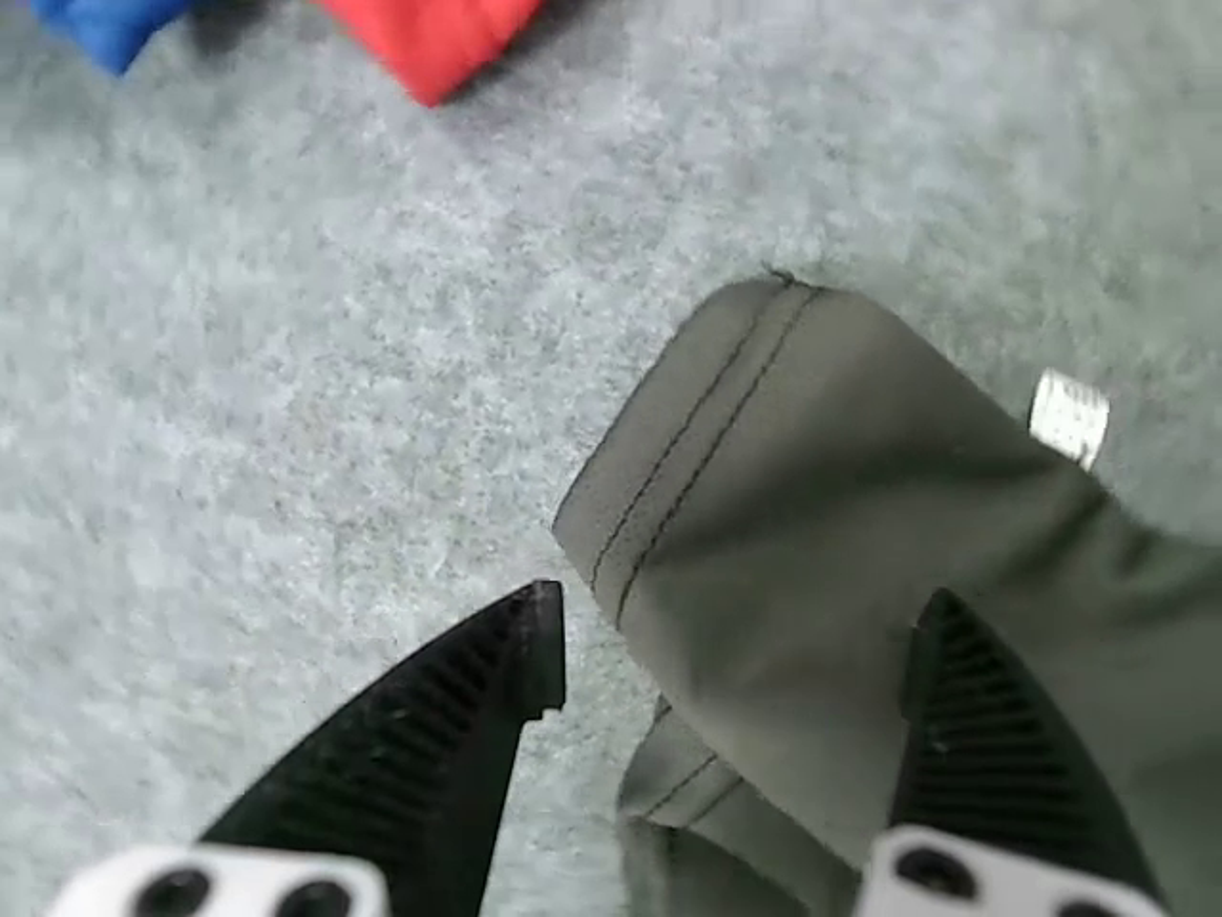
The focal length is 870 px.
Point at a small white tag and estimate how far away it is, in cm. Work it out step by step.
Location: (1072, 415)
Edges: (1032, 400), (1104, 436)
Span in the image = √((1104 - 1032)² + (436 - 400)²) = 80 px
True span ≈ 1.5 cm
Depth = focal length · true span / span in the image = 870 · 1.5 / 80 = 16.3 cm
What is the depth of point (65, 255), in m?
0.161
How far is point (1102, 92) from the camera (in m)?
0.146
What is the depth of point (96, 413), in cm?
16.8
